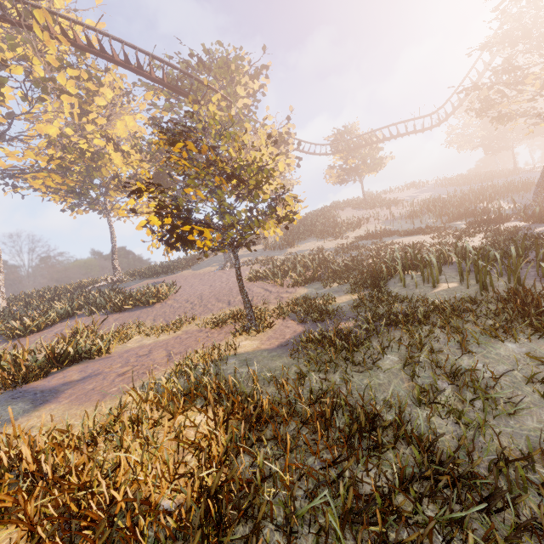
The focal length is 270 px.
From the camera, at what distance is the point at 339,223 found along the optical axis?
31906mm

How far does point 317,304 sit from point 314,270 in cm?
490

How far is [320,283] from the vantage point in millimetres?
13148

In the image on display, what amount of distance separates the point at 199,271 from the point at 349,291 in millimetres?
19949

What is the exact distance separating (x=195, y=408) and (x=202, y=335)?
563 cm

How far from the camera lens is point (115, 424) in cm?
397

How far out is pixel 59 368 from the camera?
336 inches

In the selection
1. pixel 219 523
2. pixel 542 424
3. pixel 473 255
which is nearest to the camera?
pixel 219 523

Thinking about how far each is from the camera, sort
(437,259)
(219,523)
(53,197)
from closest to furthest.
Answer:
(219,523) → (437,259) → (53,197)

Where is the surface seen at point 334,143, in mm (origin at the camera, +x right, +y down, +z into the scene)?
(8951, -18449, 38969)

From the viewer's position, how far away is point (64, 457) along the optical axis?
3.11 meters

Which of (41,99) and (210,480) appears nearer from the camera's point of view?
(210,480)

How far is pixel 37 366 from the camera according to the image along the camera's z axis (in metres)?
8.31

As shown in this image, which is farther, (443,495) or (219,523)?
(443,495)

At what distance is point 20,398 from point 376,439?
301 inches

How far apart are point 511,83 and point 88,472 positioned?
83.6 ft

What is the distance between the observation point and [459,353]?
16.3 ft

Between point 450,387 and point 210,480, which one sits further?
point 450,387

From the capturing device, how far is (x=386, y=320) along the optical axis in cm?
662

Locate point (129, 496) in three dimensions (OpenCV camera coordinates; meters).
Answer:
(-1.32, 2.08, 2.52)

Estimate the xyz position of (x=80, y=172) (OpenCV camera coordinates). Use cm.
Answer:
(-1939, -1002, 2752)

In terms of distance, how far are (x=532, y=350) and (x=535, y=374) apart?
3.21ft

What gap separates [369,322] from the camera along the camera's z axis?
6.79m
